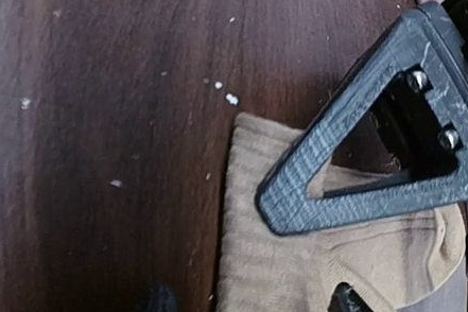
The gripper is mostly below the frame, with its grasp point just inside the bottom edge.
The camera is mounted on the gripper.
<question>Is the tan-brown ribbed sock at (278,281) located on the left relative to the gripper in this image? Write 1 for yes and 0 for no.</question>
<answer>0</answer>
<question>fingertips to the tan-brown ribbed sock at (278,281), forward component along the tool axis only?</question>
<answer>~0.023 m</answer>
